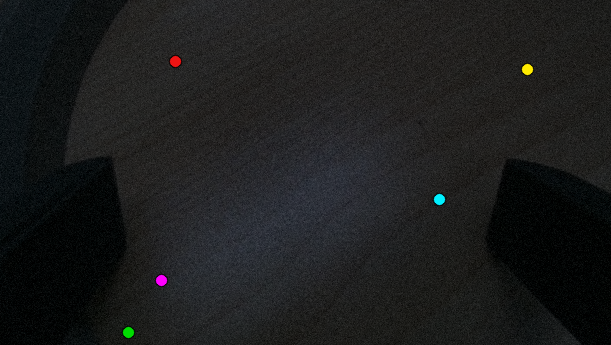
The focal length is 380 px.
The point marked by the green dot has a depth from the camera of 8.4 centimetres.
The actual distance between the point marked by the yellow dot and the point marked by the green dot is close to 13.8 centimetres.
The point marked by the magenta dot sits 8.9 centimetres from the camera.
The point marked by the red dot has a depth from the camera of 11.6 centimetres.
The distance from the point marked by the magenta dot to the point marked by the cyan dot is 7.5 centimetres.
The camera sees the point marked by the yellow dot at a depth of 12.4 centimetres.
